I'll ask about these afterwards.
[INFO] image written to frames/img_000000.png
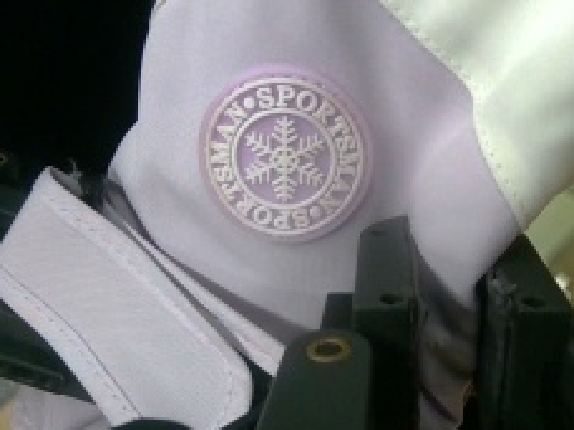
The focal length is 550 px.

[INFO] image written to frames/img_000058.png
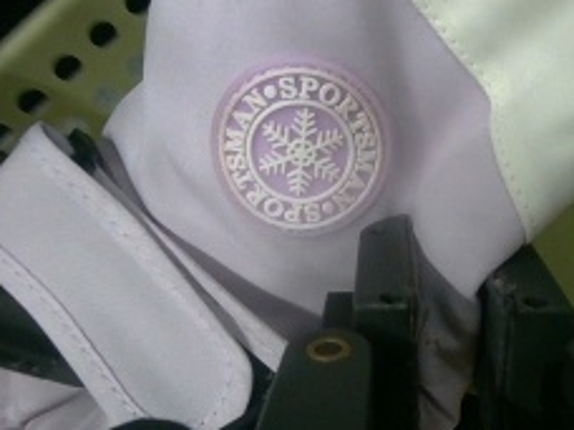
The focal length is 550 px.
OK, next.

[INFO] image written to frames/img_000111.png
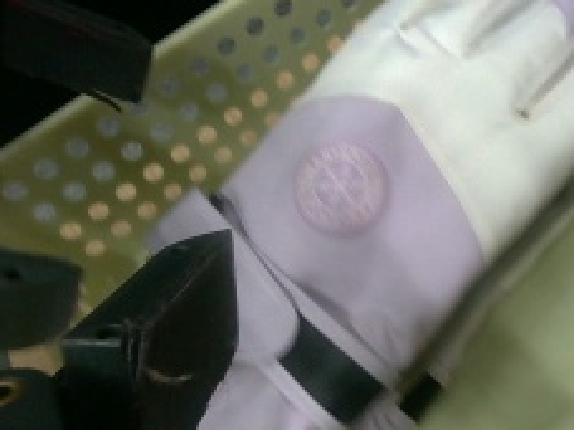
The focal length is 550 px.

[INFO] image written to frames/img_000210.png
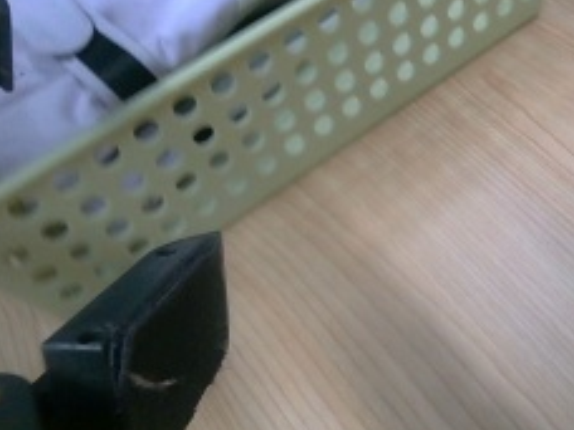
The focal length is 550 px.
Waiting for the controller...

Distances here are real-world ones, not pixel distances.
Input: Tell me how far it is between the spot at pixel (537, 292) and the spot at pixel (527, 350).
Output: around 0.9 inches
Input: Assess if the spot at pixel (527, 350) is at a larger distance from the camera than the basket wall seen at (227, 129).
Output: no
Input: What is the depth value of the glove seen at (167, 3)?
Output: around 9.6 inches
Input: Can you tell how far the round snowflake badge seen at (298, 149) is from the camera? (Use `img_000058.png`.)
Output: around 3.7 inches
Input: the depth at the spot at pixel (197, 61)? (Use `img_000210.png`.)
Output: around 7.4 inches
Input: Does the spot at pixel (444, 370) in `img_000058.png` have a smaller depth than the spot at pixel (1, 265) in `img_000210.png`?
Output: yes
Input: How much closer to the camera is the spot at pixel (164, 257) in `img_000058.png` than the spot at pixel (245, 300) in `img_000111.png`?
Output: 2.8 inches
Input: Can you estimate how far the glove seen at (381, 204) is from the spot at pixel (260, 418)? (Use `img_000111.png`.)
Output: around 2.9 inches
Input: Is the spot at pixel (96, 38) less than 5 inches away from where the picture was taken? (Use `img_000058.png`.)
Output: no
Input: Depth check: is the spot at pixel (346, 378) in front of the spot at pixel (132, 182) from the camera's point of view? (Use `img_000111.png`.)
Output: yes
